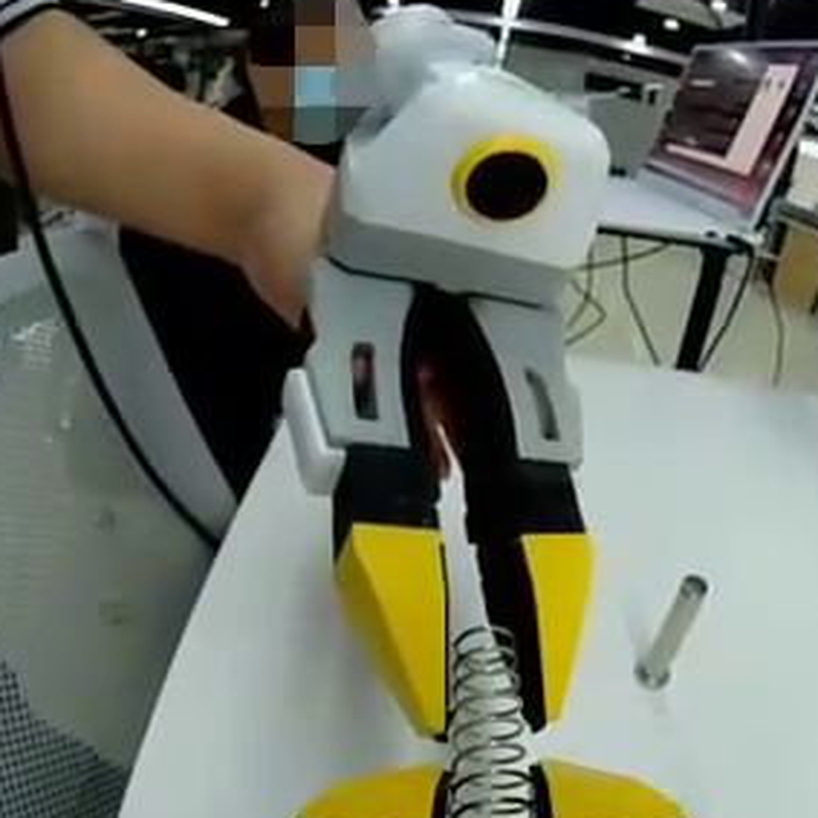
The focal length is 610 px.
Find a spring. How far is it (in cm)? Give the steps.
Pixel: (487, 735)
Edge pixels: (449, 737), (524, 737)
Apparent size = 524 - 449 = 75 px
Physical size: about 1.7 cm
Depth = focal length * physical size / apparent size = 610 * 1.7 / 75 = 13.8 cm
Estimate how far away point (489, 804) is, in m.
0.117
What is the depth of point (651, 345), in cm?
276.1
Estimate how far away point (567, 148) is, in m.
0.139
